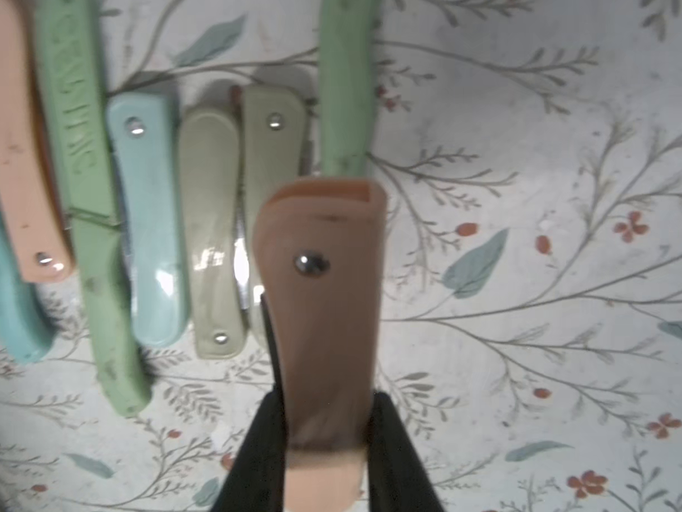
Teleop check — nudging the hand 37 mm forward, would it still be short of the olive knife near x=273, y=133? Yes
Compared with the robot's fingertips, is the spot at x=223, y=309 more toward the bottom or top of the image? Top
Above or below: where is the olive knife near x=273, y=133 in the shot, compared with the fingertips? Above
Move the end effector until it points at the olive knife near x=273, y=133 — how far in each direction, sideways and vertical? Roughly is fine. 21 mm left, 50 mm up
